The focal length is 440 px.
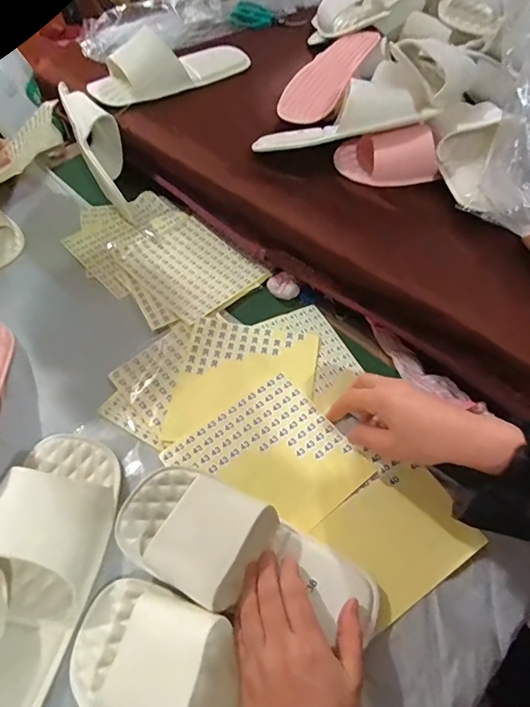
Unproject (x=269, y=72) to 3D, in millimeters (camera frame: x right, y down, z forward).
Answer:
(9, -495, 771)

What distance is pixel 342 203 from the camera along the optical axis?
0.547 meters

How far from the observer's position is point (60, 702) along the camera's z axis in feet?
1.144

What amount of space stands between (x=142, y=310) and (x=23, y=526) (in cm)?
29.6

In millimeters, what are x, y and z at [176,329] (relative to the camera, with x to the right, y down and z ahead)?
(-113, -31, 559)

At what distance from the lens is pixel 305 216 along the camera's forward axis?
553 millimetres

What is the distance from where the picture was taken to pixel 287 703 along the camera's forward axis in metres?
0.311

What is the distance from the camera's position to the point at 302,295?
60.1cm

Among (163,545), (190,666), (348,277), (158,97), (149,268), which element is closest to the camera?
(190,666)

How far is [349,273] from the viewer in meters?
0.520

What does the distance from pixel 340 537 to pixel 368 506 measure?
1.64 inches

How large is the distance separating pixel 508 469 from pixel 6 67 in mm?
1257

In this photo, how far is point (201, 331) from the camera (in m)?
0.552

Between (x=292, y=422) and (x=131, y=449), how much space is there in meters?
0.177

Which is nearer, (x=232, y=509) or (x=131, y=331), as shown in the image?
(x=232, y=509)

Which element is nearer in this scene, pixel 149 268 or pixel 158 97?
pixel 149 268

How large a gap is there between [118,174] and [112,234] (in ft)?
0.454

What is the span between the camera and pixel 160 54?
0.674 meters

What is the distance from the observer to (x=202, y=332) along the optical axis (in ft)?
1.811

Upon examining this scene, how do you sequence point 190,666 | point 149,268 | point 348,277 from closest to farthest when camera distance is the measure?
1. point 190,666
2. point 348,277
3. point 149,268

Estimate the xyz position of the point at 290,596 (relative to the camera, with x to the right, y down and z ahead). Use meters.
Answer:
(0.020, 0.194, 0.349)

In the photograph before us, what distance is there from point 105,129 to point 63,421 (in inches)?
19.52

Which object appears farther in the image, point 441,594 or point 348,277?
point 348,277
